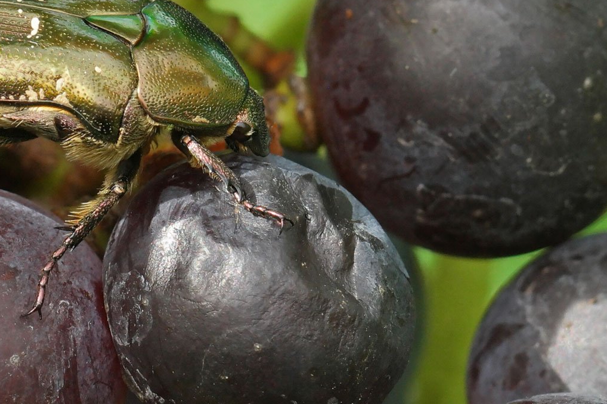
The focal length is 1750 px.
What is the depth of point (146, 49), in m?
0.094
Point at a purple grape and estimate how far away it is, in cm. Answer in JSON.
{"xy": [488, 74], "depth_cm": 9.1}
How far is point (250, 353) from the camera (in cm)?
8.1
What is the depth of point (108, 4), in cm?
9.4
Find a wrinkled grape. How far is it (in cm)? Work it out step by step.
Location: (258, 312)
Opposite edges: (125, 213), (378, 402)
Apparent size = √((378 − 125)² + (402 − 213)²) = 316 px
True size ≈ 1.5 cm
Depth = focal length × true size ÷ apparent size = 1750 × 1.5 ÷ 316 = 8.3 cm
